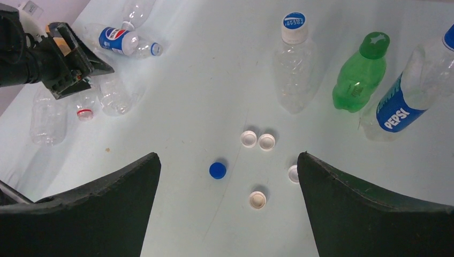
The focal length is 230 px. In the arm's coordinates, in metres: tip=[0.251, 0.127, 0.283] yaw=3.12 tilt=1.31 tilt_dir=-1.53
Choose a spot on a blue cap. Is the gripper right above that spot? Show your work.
Blue cap: at (218, 169)
Spot straight below the gripper: (266, 202)
Offset right in the image ≈ -0.085 m
Offset up in the image ≈ 0.059 m
Image right, in the arm's axes = (cos(yaw), sin(yaw)) = (cos(3.12), sin(3.12)) = (-1.000, 0.022)
Image up, in the arm's axes = (-sin(yaw), cos(yaw)) = (-0.022, -1.000)
Move = offset right × image right + offset up × image up = -0.085 × (-1.000, 0.022) + 0.059 × (-0.022, -1.000) = (0.084, -0.061) m
Goal = tip + move = (0.251, 0.127) + (0.084, -0.061) = (0.335, 0.066) m
Length of the move = √(0.084² + (-0.061)²) = 0.104 m
Lined up (within 0.02 m)? 0.104 ≥ 0.02, so no
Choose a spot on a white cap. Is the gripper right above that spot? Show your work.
White cap: at (294, 28)
Spot straight below the gripper: (266, 202)
Offset right in the image ≈ 0.062 m
Offset up in the image ≈ 0.167 m
Image right, in the arm's axes = (cos(yaw), sin(yaw)) = (cos(3.12), sin(3.12)) = (-1.000, 0.022)
Image up, in the arm's axes = (-sin(yaw), cos(yaw)) = (-0.022, -1.000)
Move = offset right × image right + offset up × image up = 0.062 × (-1.000, 0.022) + 0.167 × (-0.022, -1.000) = (-0.066, -0.166) m
Goal = tip + move = (0.251, 0.127) + (-0.066, -0.166) = (0.185, -0.039) m
Length of the move = √((-0.066)² + (-0.166)²) = 0.179 m
Lined up (within 0.02 m)? 0.179 ≥ 0.02, so no
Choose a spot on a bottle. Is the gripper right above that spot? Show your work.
Bottle: at (363, 69)
Spot straight below the gripper: (266, 202)
Offset right in the image ≈ 0.155 m
Offset up in the image ≈ 0.158 m
Image right, in the arm's axes = (cos(yaw), sin(yaw)) = (cos(3.12), sin(3.12)) = (-1.000, 0.022)
Image up, in the arm's axes = (-sin(yaw), cos(yaw)) = (-0.022, -1.000)
Move = offset right × image right + offset up × image up = 0.155 × (-1.000, 0.022) + 0.158 × (-0.022, -1.000) = (-0.158, -0.155) m
Goal = tip + move = (0.251, 0.127) + (-0.158, -0.155) = (0.093, -0.028) m
Length of the move = √((-0.158)² + (-0.155)²) = 0.221 m
Lined up (within 0.02 m)? 0.221 ≥ 0.02, so no
